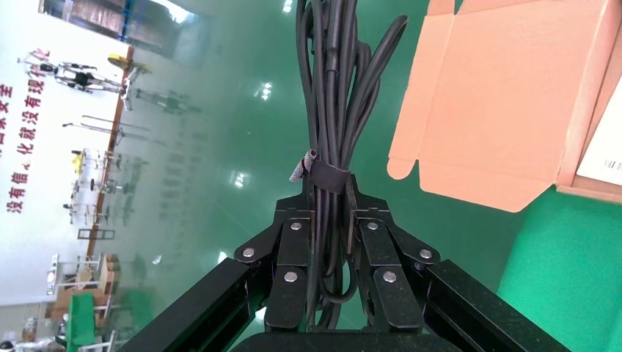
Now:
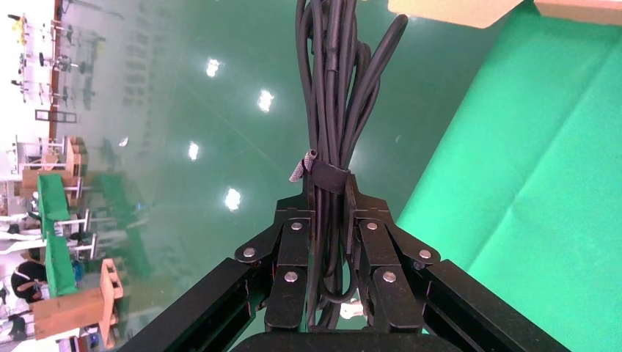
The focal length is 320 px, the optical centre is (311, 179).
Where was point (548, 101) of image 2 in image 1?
[596, 273]
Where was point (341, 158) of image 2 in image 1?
on the gripper
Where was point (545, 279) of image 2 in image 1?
out of view
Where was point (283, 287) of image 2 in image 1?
on the gripper
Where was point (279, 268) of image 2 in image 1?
on the gripper
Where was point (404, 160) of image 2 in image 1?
hidden
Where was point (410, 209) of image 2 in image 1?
out of view
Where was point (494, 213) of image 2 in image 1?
out of view
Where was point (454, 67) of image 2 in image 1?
[489, 233]
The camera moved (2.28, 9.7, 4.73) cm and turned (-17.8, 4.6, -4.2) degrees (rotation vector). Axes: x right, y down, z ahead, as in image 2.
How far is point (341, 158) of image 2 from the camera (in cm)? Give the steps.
Match in image 1: it moves with the camera, so can't triangulate
Depth by eye ≈ 15.1 cm
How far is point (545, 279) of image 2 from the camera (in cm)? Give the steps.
Match in image 1: out of view, so can't triangulate
Depth by eye ≈ 36.3 cm
